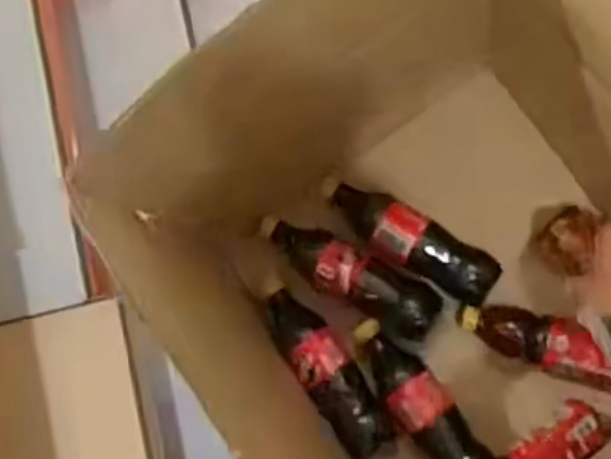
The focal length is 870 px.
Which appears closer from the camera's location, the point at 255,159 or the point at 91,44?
the point at 255,159

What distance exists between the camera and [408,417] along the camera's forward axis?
0.859 metres

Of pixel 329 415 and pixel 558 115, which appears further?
pixel 329 415

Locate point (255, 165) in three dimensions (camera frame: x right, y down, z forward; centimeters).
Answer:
(-5.0, -6.5, 88.5)

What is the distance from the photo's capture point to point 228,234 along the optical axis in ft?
2.914

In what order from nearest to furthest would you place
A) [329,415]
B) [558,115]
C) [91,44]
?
[558,115] → [329,415] → [91,44]

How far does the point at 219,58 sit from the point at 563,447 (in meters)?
0.511

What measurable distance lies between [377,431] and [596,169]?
1.136ft

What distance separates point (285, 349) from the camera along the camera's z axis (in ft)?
2.979

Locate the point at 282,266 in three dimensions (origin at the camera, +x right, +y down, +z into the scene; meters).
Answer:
(-0.024, 0.039, 0.909)

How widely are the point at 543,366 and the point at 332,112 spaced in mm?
333

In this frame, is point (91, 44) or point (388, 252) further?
point (91, 44)

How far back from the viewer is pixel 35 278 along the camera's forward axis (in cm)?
106.0

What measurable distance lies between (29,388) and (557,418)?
1.878 ft

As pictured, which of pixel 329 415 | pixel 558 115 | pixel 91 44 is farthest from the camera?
pixel 91 44

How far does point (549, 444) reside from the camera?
0.843 metres

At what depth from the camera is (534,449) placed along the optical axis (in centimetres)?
84.4

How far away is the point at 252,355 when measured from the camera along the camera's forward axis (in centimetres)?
90.3

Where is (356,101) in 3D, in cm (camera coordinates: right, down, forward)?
(5.3, -13.0, 89.2)

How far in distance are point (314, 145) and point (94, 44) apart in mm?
807

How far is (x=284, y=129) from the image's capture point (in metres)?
0.883

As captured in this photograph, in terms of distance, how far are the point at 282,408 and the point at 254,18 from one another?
45.0cm

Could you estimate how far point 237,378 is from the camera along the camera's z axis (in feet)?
2.948
